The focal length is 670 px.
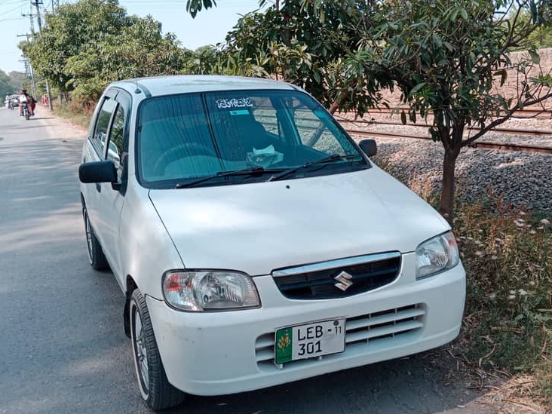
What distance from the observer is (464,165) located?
28.9 feet

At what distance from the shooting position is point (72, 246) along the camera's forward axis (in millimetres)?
7179

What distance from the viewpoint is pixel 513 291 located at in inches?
182

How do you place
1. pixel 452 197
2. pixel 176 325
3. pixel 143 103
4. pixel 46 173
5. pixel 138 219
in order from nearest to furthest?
pixel 176 325
pixel 138 219
pixel 143 103
pixel 452 197
pixel 46 173

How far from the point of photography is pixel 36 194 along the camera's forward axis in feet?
33.8

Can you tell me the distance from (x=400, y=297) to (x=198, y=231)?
3.54 feet

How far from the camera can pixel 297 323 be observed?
3190mm

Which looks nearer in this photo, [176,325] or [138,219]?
[176,325]

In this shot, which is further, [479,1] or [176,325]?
[479,1]

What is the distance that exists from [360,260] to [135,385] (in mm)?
1637

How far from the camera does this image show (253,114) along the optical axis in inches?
182

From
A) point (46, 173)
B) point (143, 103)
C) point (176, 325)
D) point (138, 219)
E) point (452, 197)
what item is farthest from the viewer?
point (46, 173)

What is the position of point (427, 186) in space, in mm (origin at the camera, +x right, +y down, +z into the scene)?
(1702, -228, 7419)

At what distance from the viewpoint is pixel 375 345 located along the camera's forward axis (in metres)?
3.42

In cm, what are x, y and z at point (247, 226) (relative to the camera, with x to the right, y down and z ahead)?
(-15, 10, 346)

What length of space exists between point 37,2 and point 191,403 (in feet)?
212

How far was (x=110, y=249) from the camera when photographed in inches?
185

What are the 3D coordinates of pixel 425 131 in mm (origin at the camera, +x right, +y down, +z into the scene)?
(3299, -1662, 14603)

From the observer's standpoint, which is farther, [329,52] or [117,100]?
[329,52]

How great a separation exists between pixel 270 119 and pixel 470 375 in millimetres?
2149

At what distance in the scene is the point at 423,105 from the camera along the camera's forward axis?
525 centimetres

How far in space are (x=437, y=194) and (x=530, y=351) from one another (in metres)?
3.65

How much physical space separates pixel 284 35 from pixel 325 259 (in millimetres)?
4495
